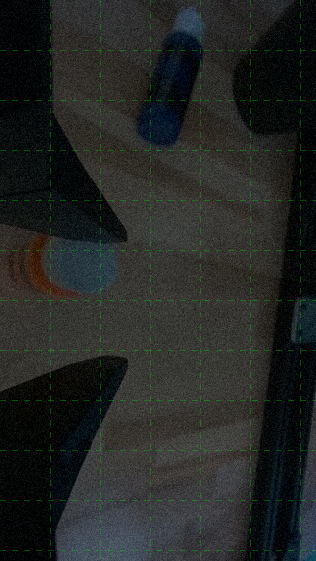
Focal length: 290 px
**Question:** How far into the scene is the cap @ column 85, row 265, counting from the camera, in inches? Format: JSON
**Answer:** {"value_in": 4.2}

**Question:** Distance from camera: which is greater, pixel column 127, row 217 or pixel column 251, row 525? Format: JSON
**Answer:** {"value": "pixel column 251, row 525"}

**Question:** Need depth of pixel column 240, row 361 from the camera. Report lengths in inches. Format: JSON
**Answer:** {"value_in": 12.2}

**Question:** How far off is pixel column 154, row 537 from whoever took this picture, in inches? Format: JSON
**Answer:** {"value_in": 10.1}

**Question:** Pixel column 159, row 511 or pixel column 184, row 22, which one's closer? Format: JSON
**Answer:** {"value": "pixel column 184, row 22"}

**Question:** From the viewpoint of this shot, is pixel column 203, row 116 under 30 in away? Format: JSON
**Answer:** {"value": true}

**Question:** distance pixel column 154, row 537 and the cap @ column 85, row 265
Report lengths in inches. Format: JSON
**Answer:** {"value_in": 11.2}

